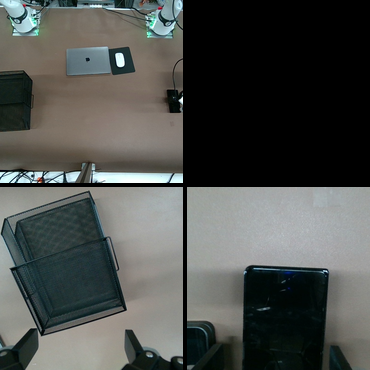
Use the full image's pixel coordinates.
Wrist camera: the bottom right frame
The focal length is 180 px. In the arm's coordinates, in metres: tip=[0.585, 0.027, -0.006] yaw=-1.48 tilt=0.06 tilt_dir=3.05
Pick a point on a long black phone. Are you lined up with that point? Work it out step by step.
Long black phone: pixel (284, 321)
Where the gripper would land: (277, 349)
Offset right in the picture ≈ 0.009 m
Offset up in the picture ≈ 0.030 m
Picture right, in the arm's axes = (cos(yaw), sin(yaw)) = (cos(-1.48), sin(-1.48)) = (0.091, -0.996)
Picture up, in the arm's axes = (-sin(yaw), cos(yaw)) = (0.996, 0.091)
Move = offset right · picture right + offset up · picture up = 0.009 · (0.091, -0.996) + 0.030 · (0.996, 0.091) = (0.031, -0.006) m
Goal = tip + move = (0.585, 0.027) + (0.031, -0.006) = (0.616, 0.021) m
Length of the move = √(0.031² + (-0.006)²) = 0.032 m
Lined up (within 0.02 m)? 0.032 ≥ 0.02, so no
